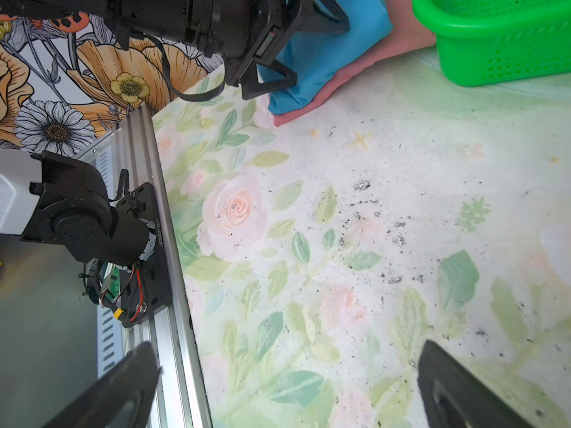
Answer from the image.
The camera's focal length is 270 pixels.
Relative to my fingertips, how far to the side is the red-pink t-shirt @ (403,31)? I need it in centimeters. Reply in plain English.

To line the gripper up with the red-pink t-shirt @ (403,31), it needs to move 13.6 cm to the right.

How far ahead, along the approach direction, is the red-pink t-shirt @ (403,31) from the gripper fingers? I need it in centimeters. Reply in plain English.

The along-axis distance from the fingertips to the red-pink t-shirt @ (403,31) works out to 28.7 cm.

